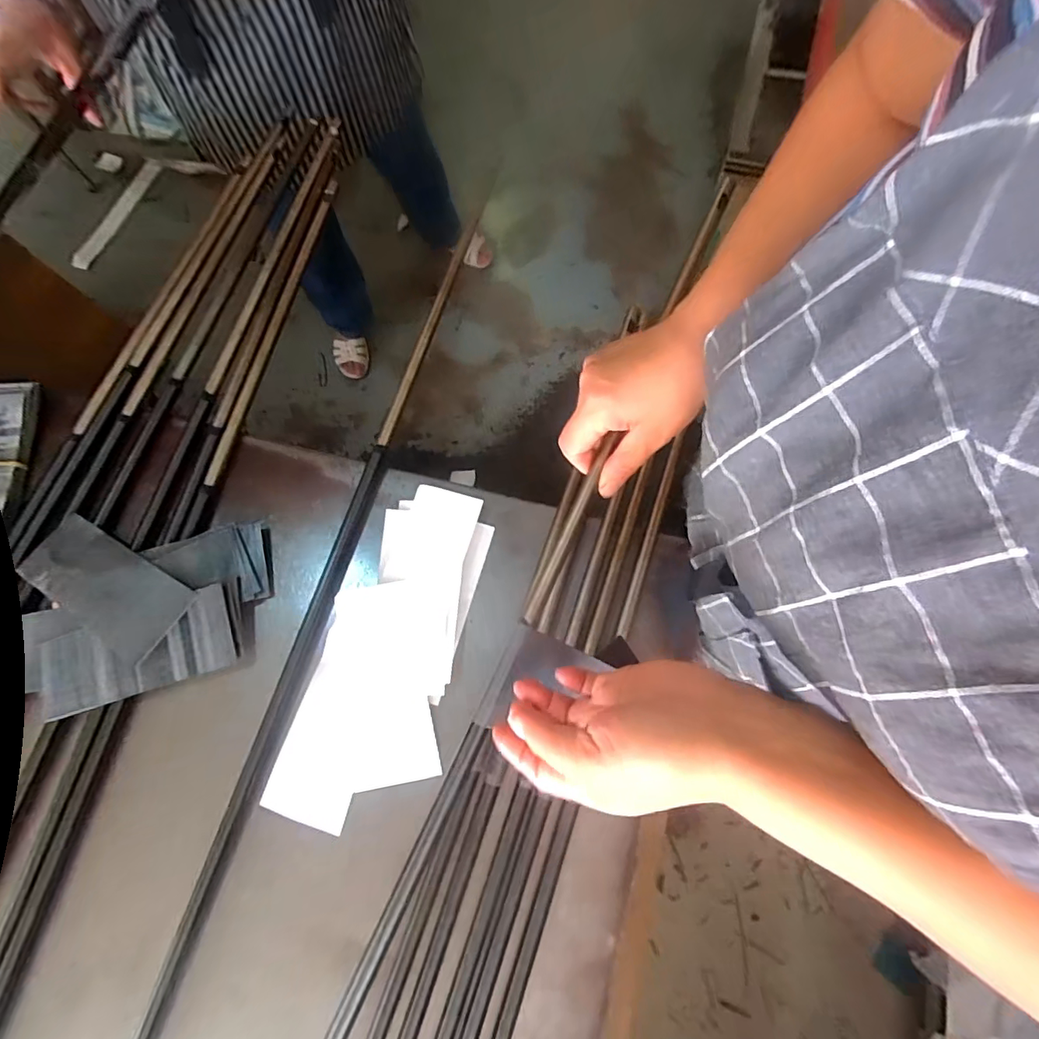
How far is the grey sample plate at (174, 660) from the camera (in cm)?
42.6
